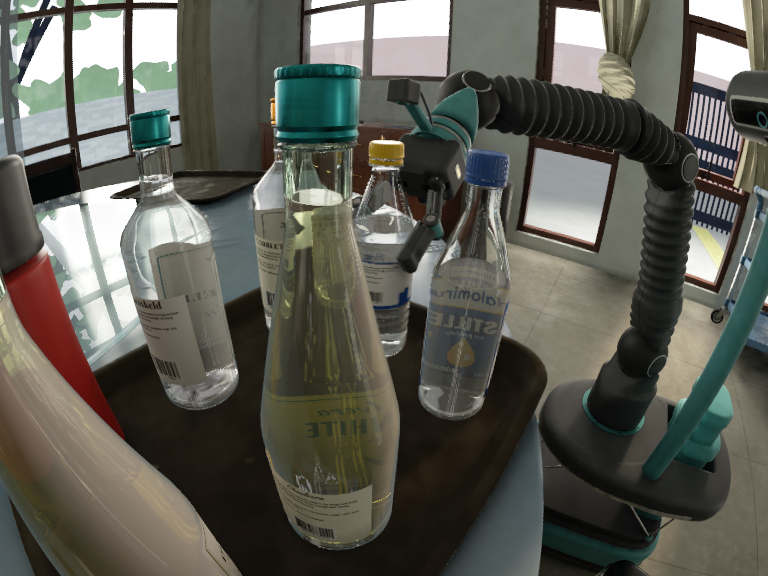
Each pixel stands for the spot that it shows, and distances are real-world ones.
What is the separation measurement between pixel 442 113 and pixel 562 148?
8.199 feet

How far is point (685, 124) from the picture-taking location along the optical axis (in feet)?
6.155

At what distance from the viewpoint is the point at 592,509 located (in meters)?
0.770

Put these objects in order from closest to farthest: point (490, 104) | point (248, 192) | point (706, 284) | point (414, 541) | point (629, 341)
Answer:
1. point (414, 541)
2. point (490, 104)
3. point (629, 341)
4. point (248, 192)
5. point (706, 284)

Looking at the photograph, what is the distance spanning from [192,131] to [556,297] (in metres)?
3.510

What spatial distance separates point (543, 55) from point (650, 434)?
8.341ft

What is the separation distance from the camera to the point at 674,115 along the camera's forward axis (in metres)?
1.813

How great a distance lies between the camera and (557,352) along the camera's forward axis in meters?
1.667

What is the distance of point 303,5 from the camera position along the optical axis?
10.032 ft

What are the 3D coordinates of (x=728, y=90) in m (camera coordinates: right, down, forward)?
(0.525, -0.301, 0.354)

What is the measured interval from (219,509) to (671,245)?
2.388 feet

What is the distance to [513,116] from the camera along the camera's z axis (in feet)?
1.357

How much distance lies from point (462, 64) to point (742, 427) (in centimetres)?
292.6

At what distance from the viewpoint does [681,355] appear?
63.54 inches

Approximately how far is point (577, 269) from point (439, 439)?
260.6 centimetres

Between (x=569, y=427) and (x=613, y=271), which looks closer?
(x=569, y=427)

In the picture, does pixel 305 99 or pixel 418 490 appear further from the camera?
pixel 418 490

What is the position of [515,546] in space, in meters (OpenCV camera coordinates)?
(0.097, 0.192, 0.226)

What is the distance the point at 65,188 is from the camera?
142.7 centimetres

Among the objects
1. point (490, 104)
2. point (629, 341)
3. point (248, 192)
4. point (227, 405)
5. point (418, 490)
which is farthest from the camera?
point (248, 192)

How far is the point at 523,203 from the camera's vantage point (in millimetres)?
2749

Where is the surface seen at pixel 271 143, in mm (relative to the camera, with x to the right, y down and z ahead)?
(-1055, -1355, 3295)

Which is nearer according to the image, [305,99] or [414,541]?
[305,99]
